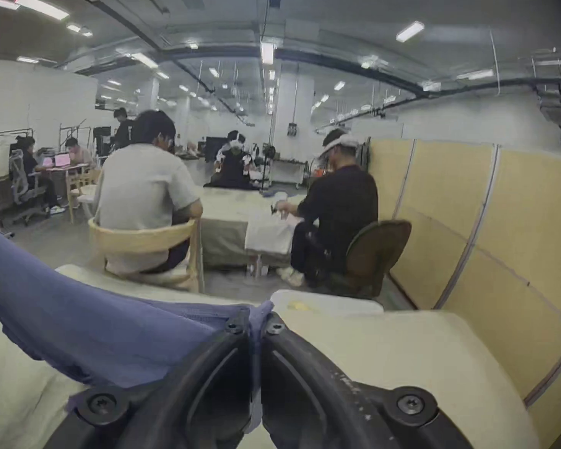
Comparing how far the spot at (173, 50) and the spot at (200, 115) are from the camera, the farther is the spot at (200, 115).
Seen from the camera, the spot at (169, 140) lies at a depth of 98 cm.
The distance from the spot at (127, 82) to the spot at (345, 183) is 824 cm.
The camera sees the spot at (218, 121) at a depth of 664 cm.
